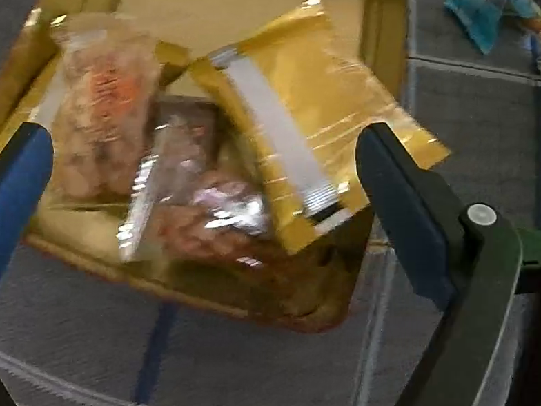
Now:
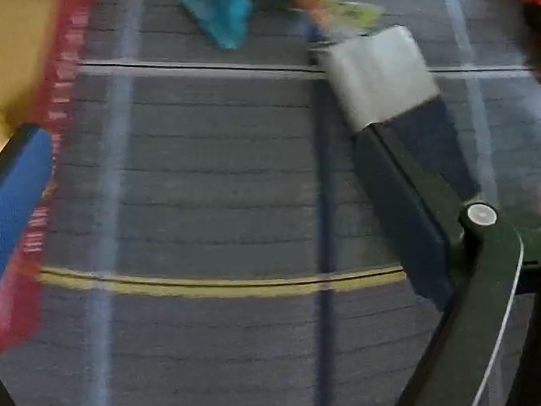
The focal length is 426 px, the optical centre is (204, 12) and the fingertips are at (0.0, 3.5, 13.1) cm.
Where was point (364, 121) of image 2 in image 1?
out of view
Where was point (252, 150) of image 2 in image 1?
[500, 137]
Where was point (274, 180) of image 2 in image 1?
[513, 162]
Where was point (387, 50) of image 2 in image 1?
out of view
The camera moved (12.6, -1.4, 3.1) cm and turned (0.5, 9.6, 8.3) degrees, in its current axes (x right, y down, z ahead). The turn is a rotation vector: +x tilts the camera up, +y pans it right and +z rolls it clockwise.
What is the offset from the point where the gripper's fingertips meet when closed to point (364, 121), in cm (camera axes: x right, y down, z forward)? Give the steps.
Same point in image 1: out of view, so can't triangulate
Depth by eye ≈ 19.3 cm
Right of the camera ≈ 7.8 cm
Down from the camera ≈ 5.3 cm
Offset = (right, down, depth) - fingertips = (7.8, 5.3, 19.3) - (0.0, 3.5, 13.1) = (7.8, 1.8, 6.2) cm
Would the fingertips close on that exact spot? no
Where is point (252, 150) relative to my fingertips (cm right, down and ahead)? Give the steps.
Same point in image 1: (500, 137)
Lens distortion: too large to triangulate
Depth by eye ≈ 19.9 cm
Right of the camera ≈ 2.3 cm
Down from the camera ≈ 6.8 cm
Offset = (right, down, depth) - fingertips = (2.3, 6.8, 19.9) - (0.0, 3.5, 13.1) = (2.3, 3.3, 6.8) cm
Would the fingertips close on that exact spot? no
